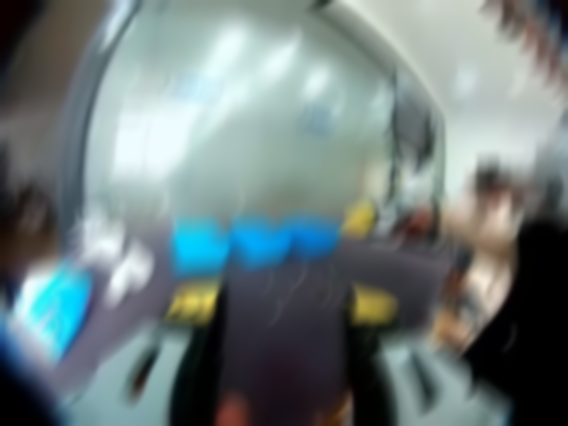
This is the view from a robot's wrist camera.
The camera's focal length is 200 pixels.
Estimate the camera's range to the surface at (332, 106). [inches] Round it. 39in
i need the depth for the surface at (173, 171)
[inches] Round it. 24in
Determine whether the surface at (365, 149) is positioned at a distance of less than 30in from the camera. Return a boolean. False
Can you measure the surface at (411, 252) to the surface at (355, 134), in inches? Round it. 33in
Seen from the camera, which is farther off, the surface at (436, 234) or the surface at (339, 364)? The surface at (436, 234)
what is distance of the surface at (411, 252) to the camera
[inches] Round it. 23in
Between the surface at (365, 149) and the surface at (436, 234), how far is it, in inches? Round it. 41in
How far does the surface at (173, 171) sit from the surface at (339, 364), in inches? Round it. 28in
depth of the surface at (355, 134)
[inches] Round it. 45in
